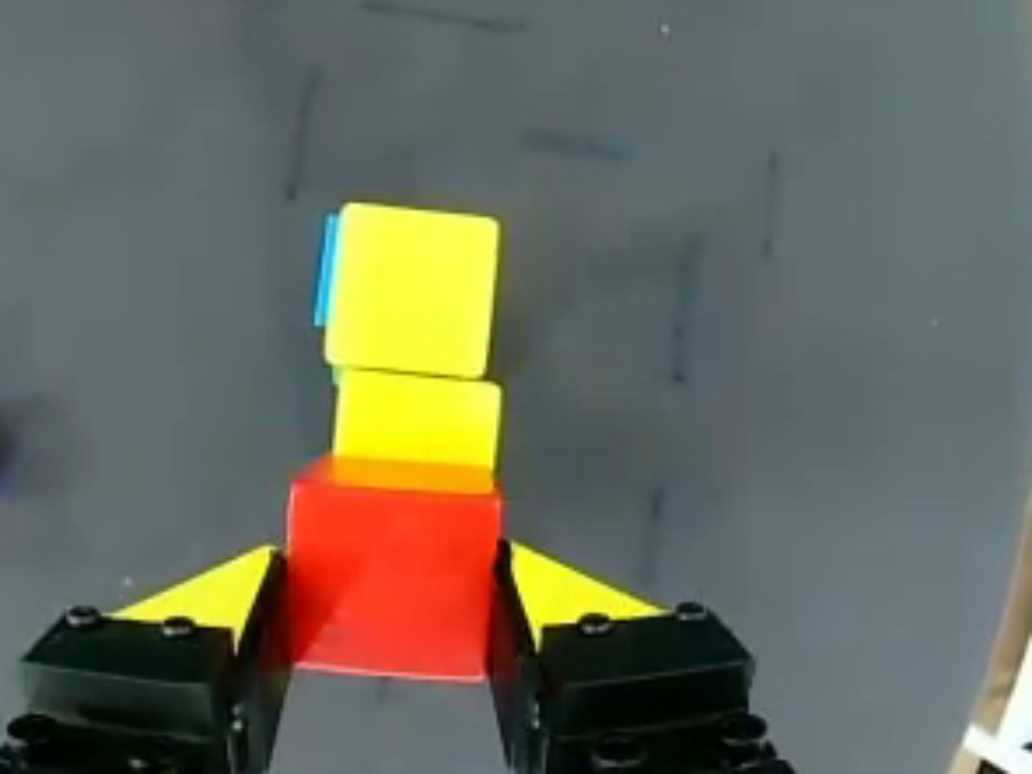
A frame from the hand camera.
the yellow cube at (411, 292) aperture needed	29 millimetres
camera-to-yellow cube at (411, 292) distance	135 millimetres
